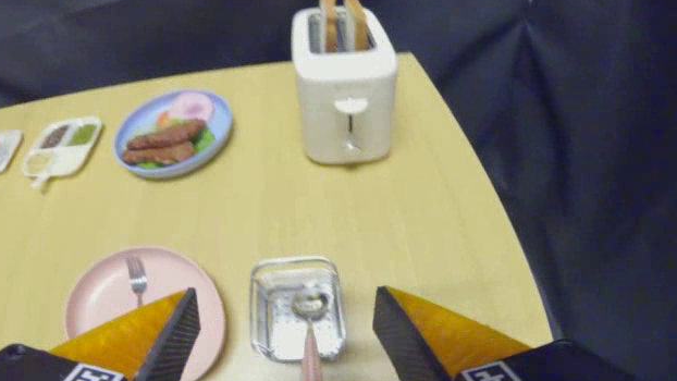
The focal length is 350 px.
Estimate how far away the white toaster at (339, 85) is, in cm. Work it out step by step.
Physical size ≈ 11.3 cm
Edge pixels: (297, 85), (394, 85)
Size in pixels = 394 − 297 = 97 px
Depth = focal length × physical size ÷ size in pixels = 350 × 11.3 ÷ 97 = 40.8 cm
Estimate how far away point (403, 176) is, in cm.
47.3
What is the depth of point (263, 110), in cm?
60.8
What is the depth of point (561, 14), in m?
0.57
